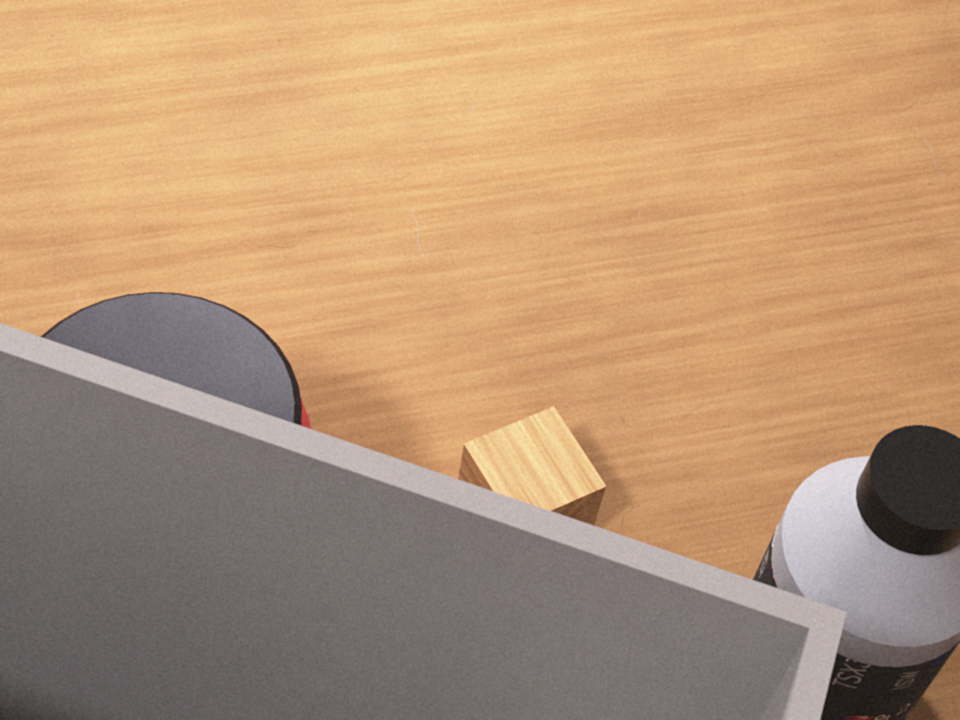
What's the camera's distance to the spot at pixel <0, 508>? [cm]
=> 38.5 centimeters
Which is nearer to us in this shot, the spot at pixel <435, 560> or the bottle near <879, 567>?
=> the spot at pixel <435, 560>
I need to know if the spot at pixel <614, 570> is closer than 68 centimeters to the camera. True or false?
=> true
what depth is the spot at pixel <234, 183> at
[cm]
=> 64.3 centimeters
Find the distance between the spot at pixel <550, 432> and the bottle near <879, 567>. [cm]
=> 12.7 centimeters
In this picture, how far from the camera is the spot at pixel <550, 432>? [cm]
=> 56.0 centimeters
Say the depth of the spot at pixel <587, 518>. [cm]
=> 56.4 centimeters
